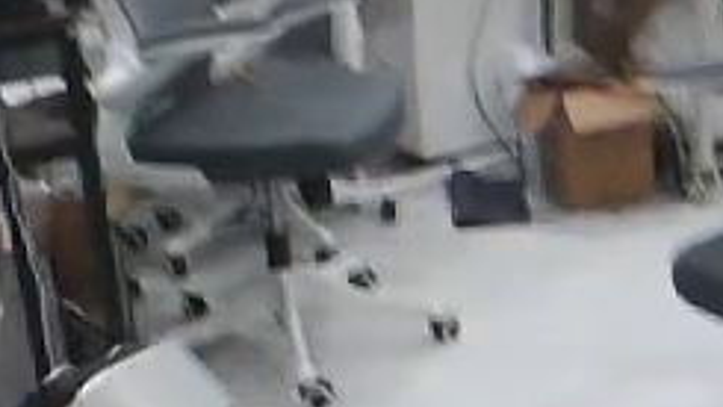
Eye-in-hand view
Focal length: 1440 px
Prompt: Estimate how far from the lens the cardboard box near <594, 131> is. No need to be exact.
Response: 3.2 m

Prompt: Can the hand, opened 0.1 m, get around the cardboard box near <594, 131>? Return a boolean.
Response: false

